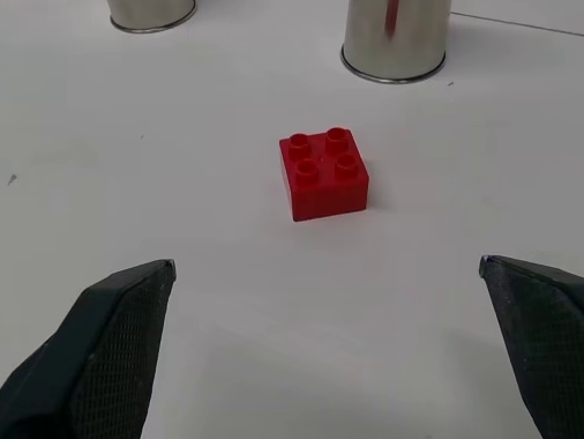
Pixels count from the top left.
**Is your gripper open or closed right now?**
My gripper is open, with its two fingers spread wide apart.

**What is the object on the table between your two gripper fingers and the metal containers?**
It is a red toy building brick with four studs on top.

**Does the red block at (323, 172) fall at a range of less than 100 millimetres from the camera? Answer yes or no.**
no

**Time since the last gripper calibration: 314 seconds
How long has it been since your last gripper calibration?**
314 seconds

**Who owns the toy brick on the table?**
I can't tell who owns it from this photo.

